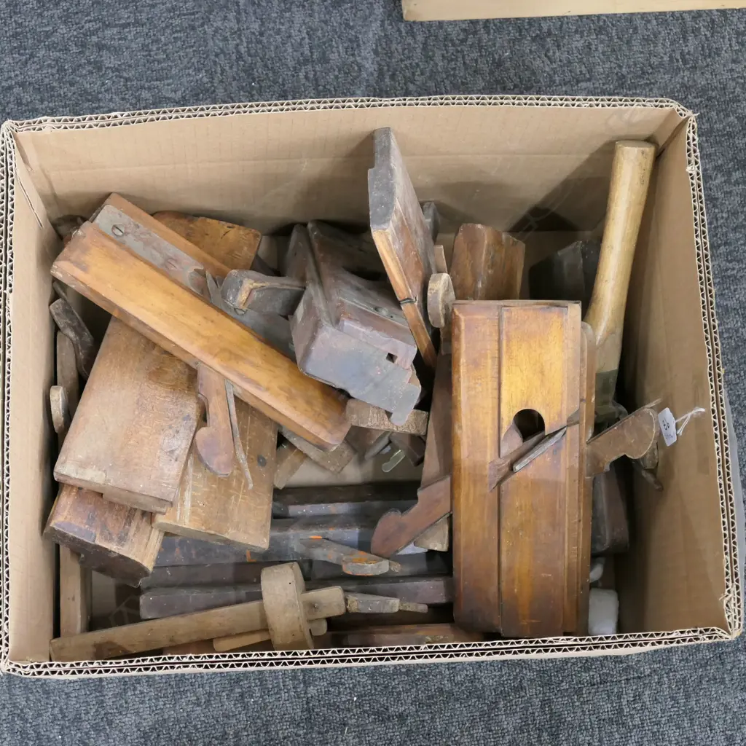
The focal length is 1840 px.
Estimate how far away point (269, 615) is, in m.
1.339
